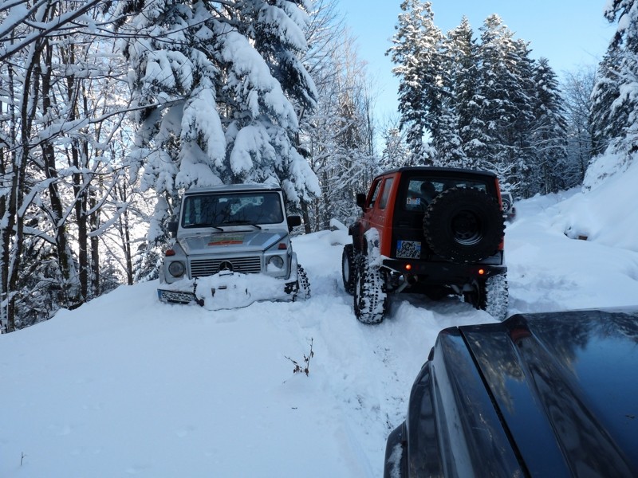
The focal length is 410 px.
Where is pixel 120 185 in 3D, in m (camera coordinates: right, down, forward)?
(-8.53, -2.31, 17.77)

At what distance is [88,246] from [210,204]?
499 inches

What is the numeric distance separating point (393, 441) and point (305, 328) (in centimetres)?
336

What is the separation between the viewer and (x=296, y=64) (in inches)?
464

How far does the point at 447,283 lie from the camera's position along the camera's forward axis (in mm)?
5320

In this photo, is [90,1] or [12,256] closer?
[90,1]

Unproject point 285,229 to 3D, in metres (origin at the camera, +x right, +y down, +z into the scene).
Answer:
(-0.57, -0.17, 6.93)

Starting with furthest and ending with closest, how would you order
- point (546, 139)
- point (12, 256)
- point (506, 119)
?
point (546, 139) > point (506, 119) > point (12, 256)

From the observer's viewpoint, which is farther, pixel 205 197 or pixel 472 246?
pixel 205 197

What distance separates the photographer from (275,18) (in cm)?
1062

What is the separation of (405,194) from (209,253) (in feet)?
9.37

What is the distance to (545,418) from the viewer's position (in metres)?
1.19

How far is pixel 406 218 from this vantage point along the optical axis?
204 inches

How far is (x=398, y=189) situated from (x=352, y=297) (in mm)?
2487

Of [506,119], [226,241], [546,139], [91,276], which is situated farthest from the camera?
[546,139]

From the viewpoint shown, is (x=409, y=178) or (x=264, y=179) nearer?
(x=409, y=178)

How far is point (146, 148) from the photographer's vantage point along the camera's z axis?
430 inches

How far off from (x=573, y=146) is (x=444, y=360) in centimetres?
5210

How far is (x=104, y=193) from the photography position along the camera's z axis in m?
13.9

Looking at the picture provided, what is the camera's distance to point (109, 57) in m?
11.5

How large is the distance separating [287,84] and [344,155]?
1195cm

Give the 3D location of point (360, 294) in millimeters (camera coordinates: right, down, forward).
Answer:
(534, 707, 5285)

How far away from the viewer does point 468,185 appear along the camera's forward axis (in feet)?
17.8
